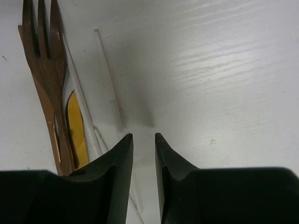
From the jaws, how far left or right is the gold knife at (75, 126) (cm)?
6.0 cm left

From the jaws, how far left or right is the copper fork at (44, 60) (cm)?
6.4 cm left

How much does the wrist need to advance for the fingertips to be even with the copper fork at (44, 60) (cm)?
2.2 cm

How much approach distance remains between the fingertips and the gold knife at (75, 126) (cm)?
1.2 cm

